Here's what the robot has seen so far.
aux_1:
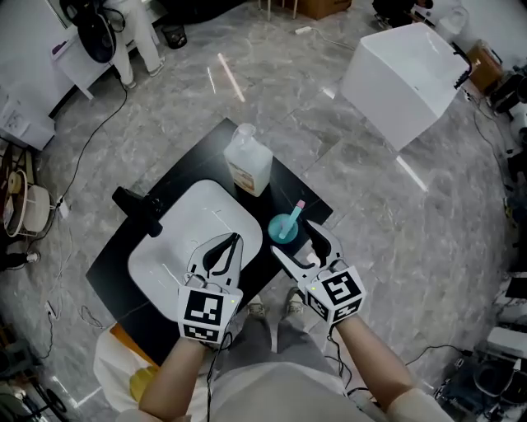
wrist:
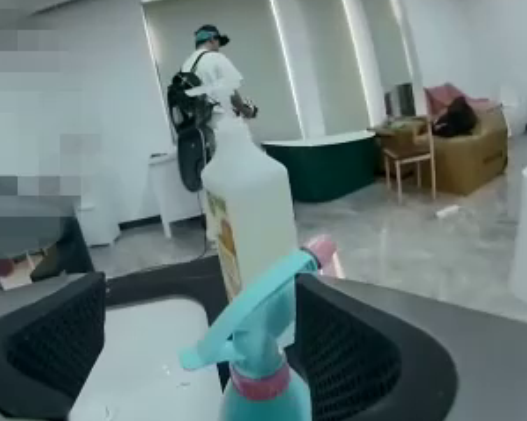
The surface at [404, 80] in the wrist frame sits three hundred twenty-three centimetres from the camera.
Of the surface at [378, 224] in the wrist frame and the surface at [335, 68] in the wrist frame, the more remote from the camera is the surface at [335, 68] in the wrist frame.
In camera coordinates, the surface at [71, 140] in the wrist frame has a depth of two hundred nine centimetres.
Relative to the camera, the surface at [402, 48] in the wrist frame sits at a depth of three hundred seven centimetres.
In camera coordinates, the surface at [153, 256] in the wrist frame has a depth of two hundred sixteen centimetres.
